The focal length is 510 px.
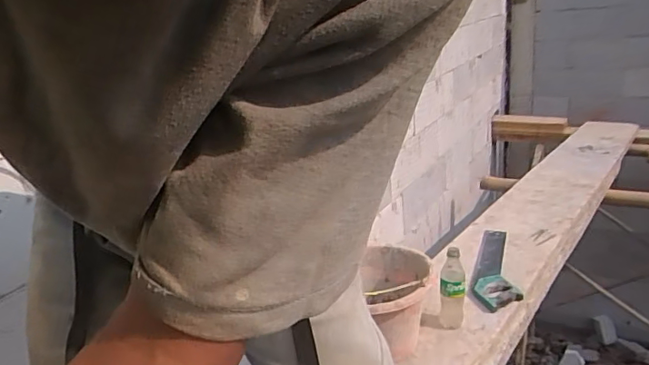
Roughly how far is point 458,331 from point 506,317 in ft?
0.489

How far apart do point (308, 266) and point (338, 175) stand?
54 millimetres

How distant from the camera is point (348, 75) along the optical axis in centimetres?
21.7

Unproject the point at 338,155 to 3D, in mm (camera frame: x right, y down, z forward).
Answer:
(7, -13, 238)

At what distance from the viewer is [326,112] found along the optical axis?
21.0 cm

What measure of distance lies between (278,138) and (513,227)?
5.606ft

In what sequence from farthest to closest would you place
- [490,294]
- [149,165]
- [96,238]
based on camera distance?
[490,294] > [96,238] > [149,165]

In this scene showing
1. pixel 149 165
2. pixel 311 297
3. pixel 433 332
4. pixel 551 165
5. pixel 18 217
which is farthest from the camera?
pixel 551 165

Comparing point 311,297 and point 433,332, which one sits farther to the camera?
point 433,332

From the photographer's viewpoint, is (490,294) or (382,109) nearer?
(382,109)

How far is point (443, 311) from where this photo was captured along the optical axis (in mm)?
1290

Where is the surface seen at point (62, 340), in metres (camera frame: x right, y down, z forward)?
(-0.243, 0.146, 0.472)

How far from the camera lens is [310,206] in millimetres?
237

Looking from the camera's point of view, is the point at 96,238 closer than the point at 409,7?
No

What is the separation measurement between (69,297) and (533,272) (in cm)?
137.8

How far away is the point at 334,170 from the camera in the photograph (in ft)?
0.779

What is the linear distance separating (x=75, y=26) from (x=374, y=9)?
10.6 centimetres

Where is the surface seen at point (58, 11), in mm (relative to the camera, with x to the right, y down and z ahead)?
(-88, -56, 168)

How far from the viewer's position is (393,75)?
0.220m

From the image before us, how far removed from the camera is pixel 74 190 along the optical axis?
25.0 cm

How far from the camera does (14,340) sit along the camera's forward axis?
2.504 feet

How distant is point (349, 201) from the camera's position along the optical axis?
10.37 inches

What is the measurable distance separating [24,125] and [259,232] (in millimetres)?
114
